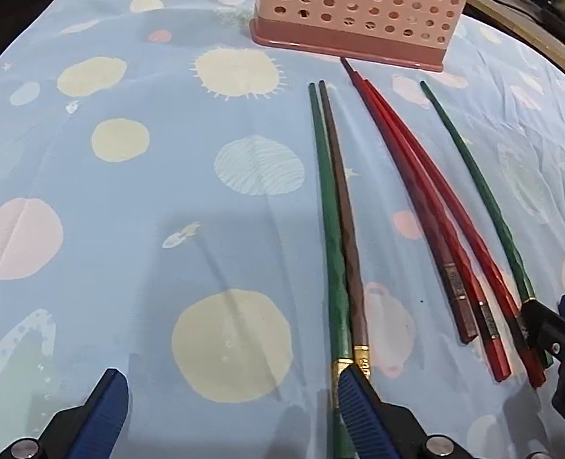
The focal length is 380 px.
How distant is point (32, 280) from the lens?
0.458ft

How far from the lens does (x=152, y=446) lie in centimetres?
11.1

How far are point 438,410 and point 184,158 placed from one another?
17.8cm

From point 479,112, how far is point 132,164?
28.4 cm

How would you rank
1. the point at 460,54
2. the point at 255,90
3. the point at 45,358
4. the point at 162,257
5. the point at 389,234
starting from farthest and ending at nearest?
the point at 460,54 → the point at 255,90 → the point at 389,234 → the point at 162,257 → the point at 45,358

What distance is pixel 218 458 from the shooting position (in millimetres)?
114

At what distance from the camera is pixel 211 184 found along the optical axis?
0.631 feet

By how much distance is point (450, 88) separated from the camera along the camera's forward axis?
0.308 m

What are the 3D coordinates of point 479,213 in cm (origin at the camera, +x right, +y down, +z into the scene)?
(12.5, -1.3, 21.7)

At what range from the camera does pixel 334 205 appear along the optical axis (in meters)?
0.195

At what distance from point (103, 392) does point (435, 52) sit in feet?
1.215

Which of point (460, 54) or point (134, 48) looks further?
point (460, 54)

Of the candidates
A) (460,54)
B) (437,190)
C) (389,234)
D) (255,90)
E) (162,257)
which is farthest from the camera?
(460,54)

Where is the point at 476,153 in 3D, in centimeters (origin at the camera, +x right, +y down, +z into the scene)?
(14.5, -5.9, 25.6)

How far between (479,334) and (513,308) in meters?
0.030

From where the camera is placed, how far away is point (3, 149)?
0.183 metres

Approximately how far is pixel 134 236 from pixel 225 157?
0.228ft

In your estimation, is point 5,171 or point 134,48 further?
point 134,48

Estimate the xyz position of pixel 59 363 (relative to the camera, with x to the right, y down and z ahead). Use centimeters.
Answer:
(-8.4, 5.0, 12.1)

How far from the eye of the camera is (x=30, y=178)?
173 mm

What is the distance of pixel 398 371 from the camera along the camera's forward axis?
0.148 m

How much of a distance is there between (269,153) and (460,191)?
12.3 centimetres

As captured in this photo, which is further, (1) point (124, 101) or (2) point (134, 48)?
(2) point (134, 48)
